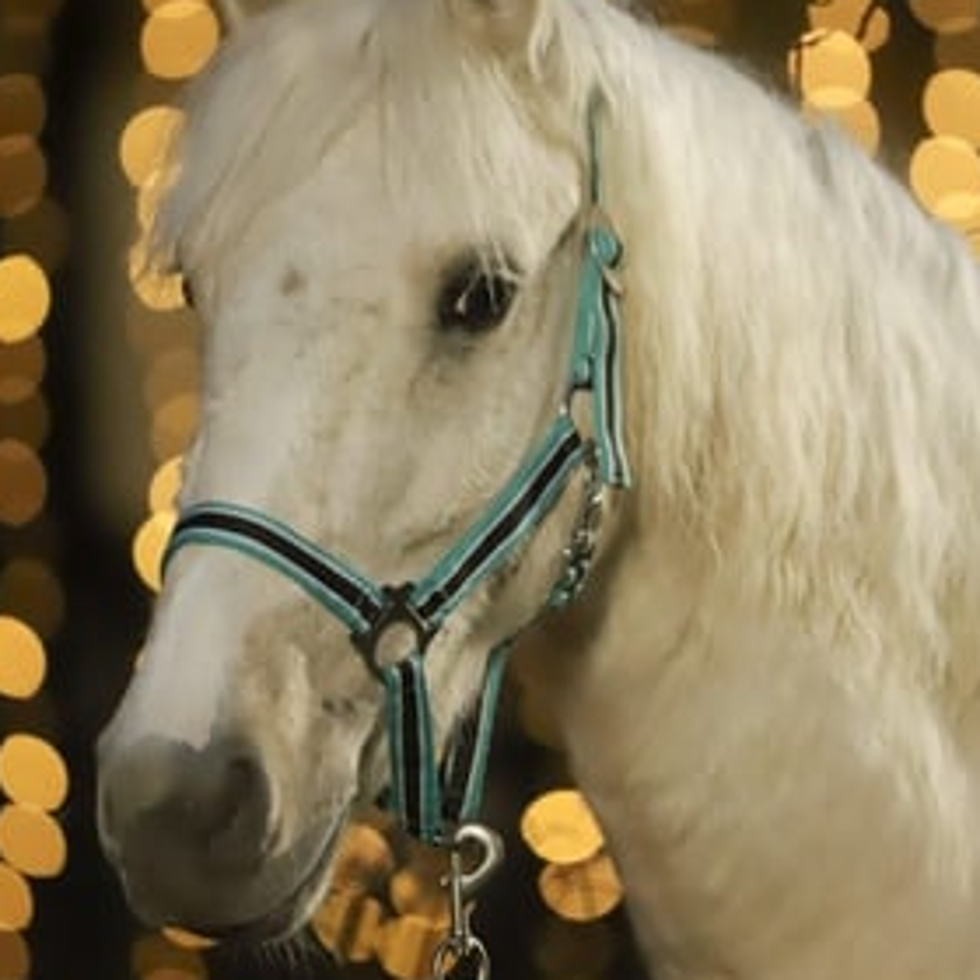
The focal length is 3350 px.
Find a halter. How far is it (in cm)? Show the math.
Pixel: (470, 561)
Endpoints: (386, 799), (596, 106)
Size in pixels = √((596 - 386)² + (799 - 106)²) = 724 px
Real size ≈ 43.0 cm
Depth = focal length × real size / size in pixels = 3350 × 43.0 / 724 = 199.0 cm
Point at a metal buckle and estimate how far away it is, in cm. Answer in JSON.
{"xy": [460, 904], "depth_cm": 210.1}
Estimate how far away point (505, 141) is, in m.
2.01
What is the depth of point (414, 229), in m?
1.98
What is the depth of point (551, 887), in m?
2.20
